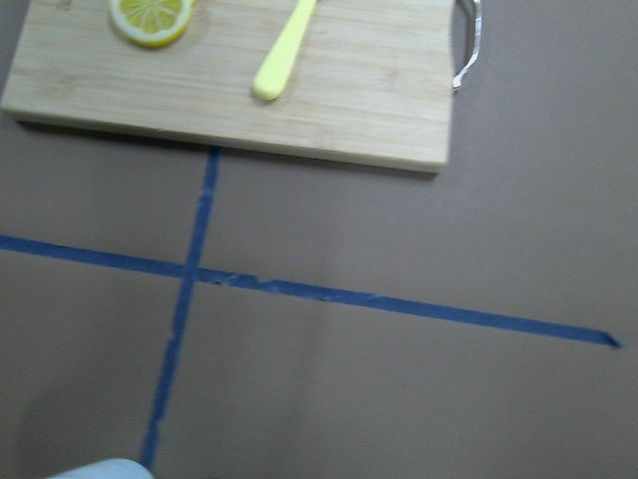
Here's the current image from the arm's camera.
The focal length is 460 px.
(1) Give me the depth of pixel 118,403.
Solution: Approximately 31.1 centimetres.
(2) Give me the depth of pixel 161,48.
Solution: Approximately 34.8 centimetres.
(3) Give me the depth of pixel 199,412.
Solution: Approximately 31.3 centimetres.
